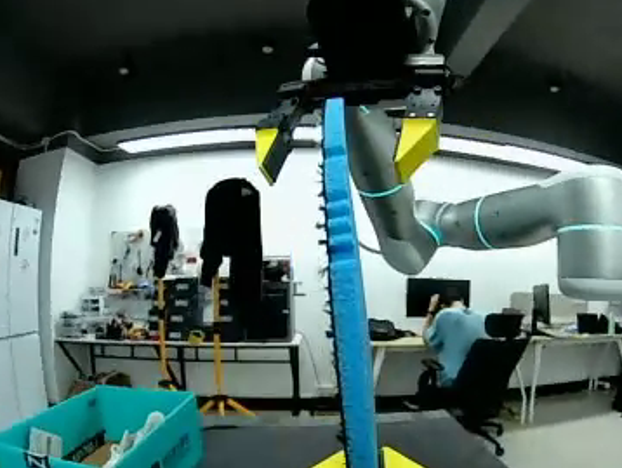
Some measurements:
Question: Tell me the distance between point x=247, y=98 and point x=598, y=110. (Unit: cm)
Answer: About 365 centimeters

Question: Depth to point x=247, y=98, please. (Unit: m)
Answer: About 3.24 meters

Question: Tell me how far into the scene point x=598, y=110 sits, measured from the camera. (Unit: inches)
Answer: About 117 inches

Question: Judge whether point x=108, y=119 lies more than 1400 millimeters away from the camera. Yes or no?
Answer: Yes

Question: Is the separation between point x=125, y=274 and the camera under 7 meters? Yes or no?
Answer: Yes

